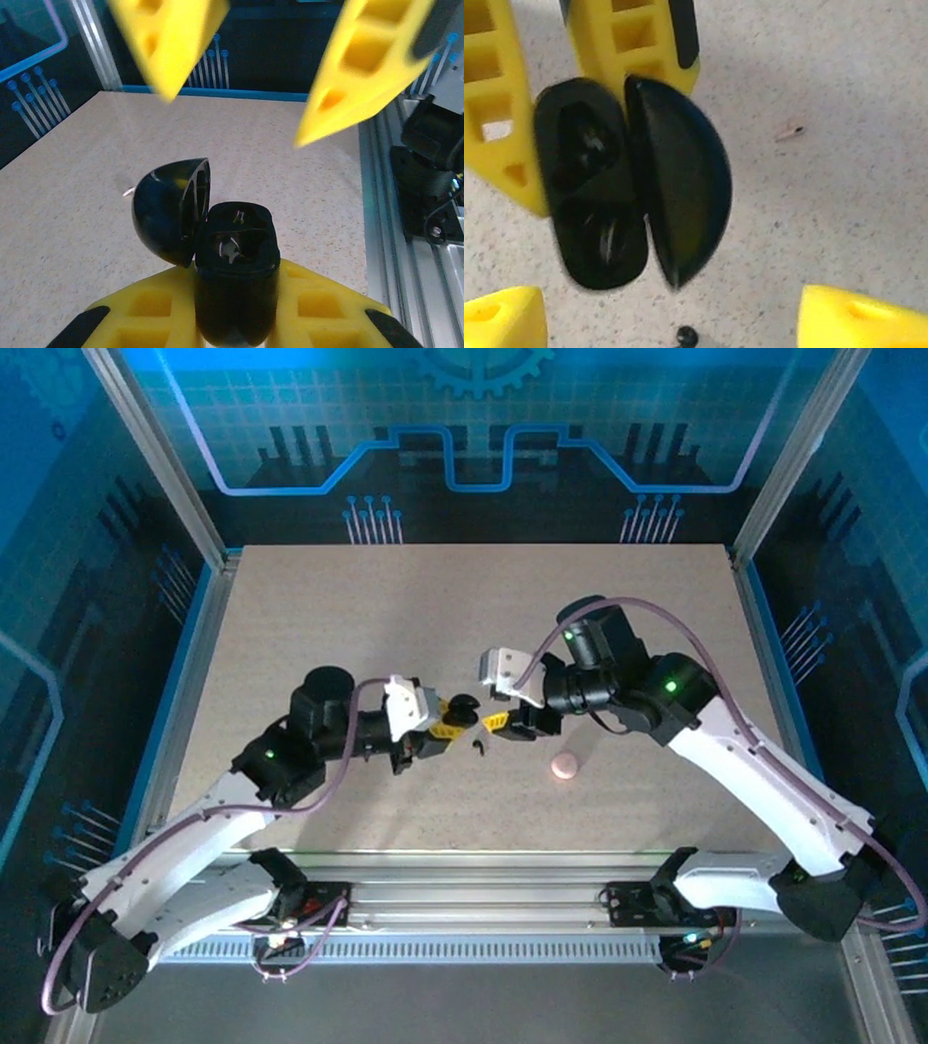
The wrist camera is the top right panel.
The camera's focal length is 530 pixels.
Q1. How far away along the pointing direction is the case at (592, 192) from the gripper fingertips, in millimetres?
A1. 27mm

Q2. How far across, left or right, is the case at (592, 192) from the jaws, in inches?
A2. 0.7in to the left

